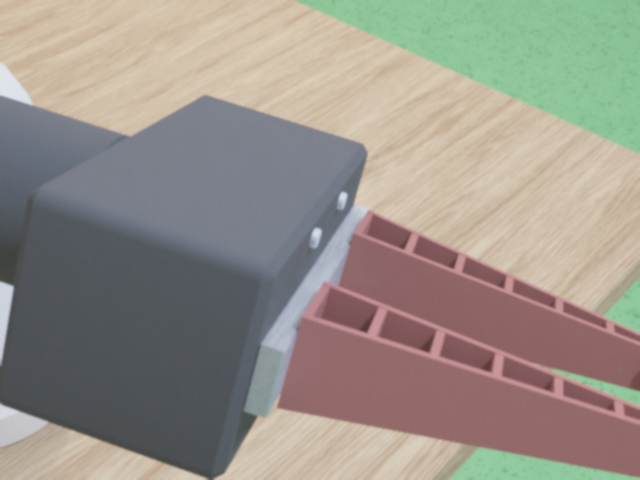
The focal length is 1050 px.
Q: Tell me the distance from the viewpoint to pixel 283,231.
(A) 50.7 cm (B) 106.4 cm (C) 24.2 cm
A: C
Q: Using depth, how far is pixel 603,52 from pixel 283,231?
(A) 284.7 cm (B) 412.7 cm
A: A
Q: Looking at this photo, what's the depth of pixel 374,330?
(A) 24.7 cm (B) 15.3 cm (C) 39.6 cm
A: A
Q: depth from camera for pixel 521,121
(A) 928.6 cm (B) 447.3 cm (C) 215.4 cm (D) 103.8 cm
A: D
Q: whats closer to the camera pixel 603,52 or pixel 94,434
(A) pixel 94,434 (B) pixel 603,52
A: A
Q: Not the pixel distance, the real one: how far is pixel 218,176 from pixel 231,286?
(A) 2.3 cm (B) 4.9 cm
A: B
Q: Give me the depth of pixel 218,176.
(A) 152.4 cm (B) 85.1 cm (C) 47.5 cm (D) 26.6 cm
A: D
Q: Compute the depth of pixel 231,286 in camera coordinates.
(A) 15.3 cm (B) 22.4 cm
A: B
